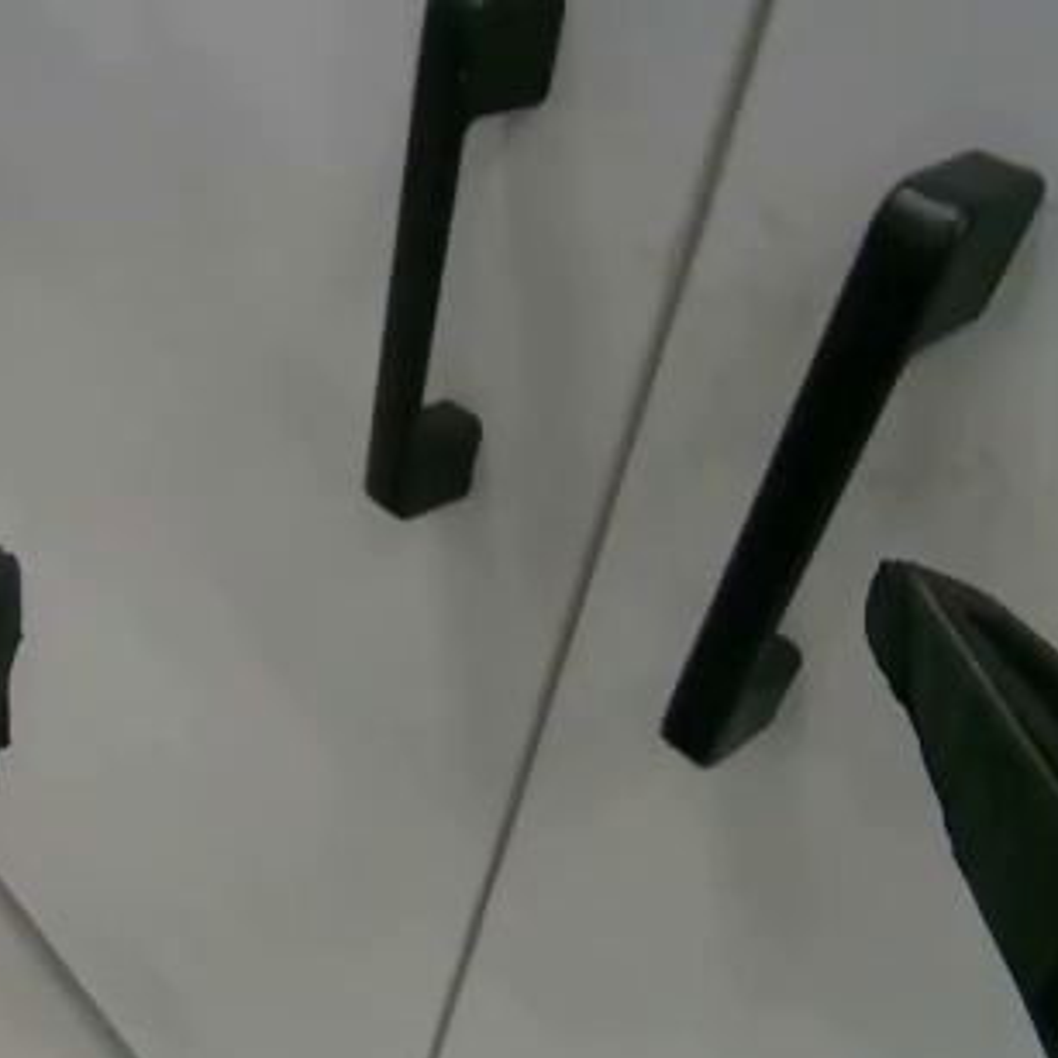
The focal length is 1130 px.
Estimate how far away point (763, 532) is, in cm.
16.8
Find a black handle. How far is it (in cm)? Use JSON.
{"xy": [949, 222], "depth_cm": 13.6}
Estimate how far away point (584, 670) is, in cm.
24.2
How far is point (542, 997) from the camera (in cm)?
30.0
